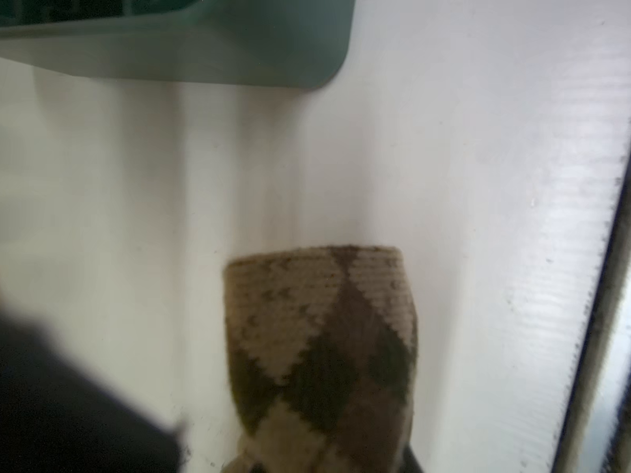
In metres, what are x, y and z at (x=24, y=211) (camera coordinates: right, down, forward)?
(-0.366, -0.030, 0.366)

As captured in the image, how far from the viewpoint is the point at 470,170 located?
4.70 inches

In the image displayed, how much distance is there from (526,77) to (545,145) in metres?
0.028

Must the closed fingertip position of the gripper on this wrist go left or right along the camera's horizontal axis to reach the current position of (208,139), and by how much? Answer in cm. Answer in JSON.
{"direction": "left", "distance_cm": 8.3}

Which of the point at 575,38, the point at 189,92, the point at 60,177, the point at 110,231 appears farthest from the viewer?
the point at 60,177

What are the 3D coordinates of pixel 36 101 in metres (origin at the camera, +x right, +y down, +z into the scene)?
(-0.298, -0.137, 0.310)

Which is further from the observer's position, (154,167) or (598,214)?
(154,167)

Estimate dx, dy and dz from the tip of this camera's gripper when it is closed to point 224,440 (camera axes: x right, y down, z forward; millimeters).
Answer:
(-85, 114, 141)

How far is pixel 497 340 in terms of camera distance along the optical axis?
123mm

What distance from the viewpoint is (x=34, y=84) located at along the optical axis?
308 mm

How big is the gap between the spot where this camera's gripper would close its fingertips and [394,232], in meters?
0.079

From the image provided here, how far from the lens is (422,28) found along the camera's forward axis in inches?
4.79

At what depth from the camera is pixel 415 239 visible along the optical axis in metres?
0.136

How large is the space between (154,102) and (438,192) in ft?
0.736

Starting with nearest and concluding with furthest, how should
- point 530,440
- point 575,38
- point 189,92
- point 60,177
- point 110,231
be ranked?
point 575,38 → point 530,440 → point 189,92 → point 110,231 → point 60,177

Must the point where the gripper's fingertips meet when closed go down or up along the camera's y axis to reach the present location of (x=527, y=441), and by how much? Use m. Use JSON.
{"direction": "down", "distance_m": 0.044}

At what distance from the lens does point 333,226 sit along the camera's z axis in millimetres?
158

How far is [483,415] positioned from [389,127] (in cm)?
14.9

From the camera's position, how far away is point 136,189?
0.807 feet

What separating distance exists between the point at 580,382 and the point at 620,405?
0.014 m

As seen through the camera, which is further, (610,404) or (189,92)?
(189,92)

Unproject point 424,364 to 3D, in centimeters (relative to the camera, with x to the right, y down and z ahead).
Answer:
(6.1, 6.6, 14.2)

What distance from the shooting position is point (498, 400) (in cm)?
12.6

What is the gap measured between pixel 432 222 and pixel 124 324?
31.2 cm

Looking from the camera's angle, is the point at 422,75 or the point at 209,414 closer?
the point at 422,75

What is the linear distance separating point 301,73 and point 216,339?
192mm

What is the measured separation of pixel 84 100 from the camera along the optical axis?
0.267m
